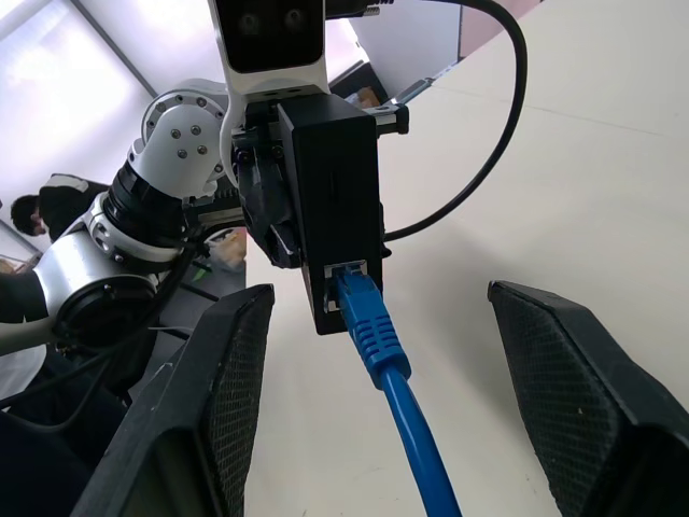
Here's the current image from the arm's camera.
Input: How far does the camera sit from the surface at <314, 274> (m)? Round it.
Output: ~0.13 m
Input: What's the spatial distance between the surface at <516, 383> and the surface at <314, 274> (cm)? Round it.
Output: ~6 cm
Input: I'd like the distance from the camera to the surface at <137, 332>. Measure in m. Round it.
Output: ~0.29 m
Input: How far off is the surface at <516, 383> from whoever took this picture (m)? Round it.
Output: ~0.09 m
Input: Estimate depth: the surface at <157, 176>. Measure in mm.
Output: ~247 mm
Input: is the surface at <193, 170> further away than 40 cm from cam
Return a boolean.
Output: false
